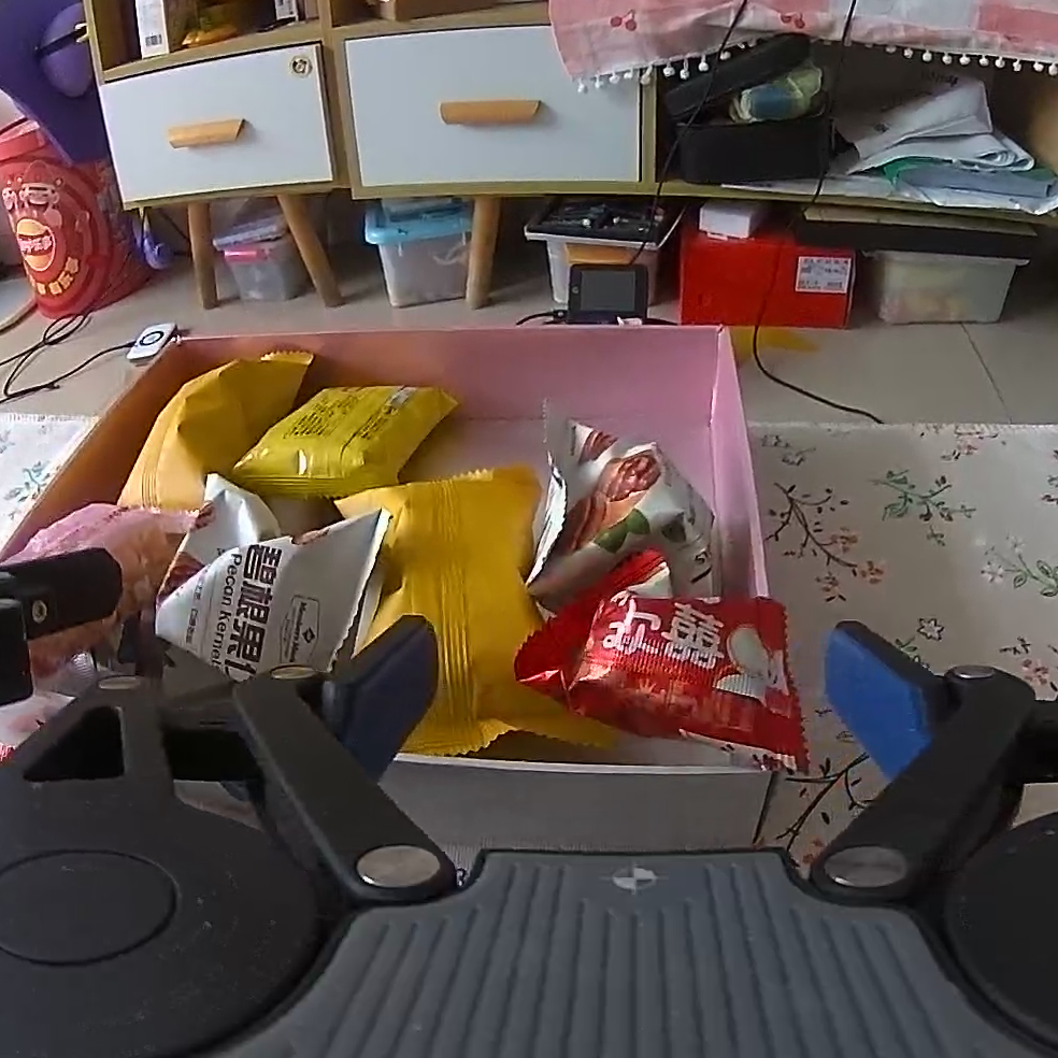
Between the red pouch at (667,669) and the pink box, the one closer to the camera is the red pouch.
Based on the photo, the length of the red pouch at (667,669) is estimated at 6.7 centimetres.
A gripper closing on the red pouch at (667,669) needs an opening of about 3.2 centimetres.
